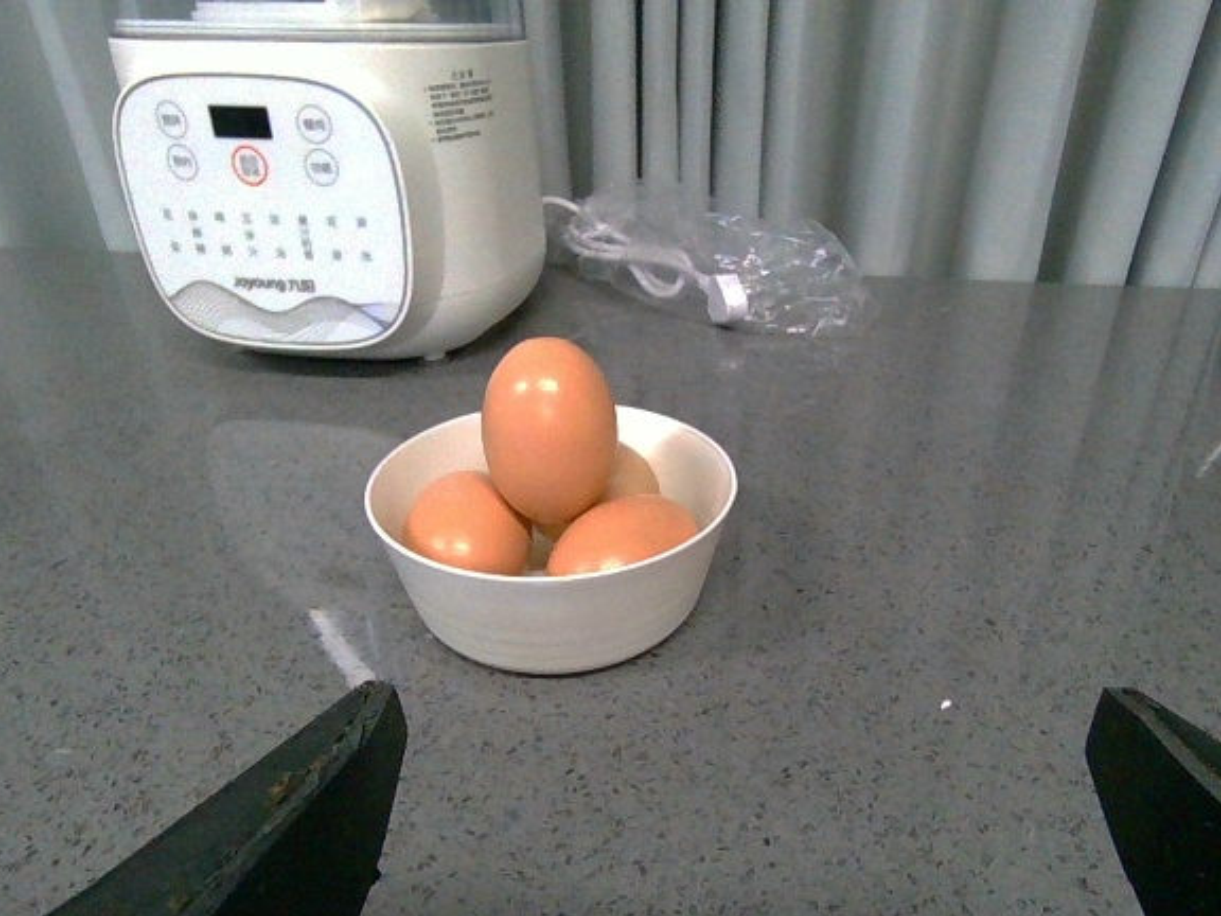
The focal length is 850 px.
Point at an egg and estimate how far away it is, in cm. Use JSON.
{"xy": [550, 429], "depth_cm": 25.5}
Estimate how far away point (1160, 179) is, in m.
0.629
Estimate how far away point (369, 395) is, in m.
0.449
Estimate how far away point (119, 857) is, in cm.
20.4
